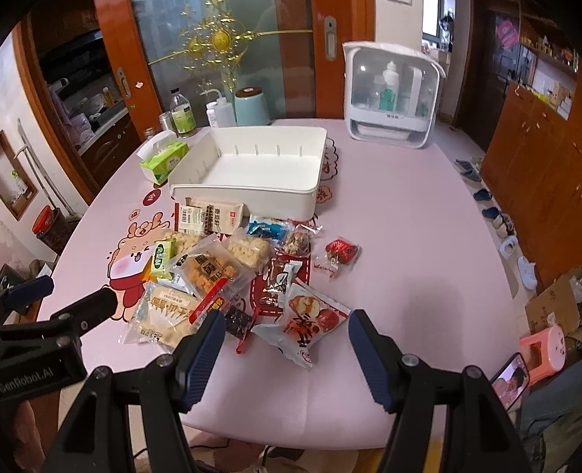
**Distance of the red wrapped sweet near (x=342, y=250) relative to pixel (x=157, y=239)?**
384 millimeters.

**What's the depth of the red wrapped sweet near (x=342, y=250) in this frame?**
366 millimeters.

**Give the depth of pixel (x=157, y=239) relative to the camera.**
455 millimeters.

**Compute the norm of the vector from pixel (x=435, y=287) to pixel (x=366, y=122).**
473 millimeters.

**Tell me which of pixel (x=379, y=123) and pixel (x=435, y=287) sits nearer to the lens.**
Pixel (x=435, y=287).

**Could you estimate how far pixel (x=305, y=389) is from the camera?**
269 millimeters.

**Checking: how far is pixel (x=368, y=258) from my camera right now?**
395 millimeters.

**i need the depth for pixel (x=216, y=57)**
609 millimeters.

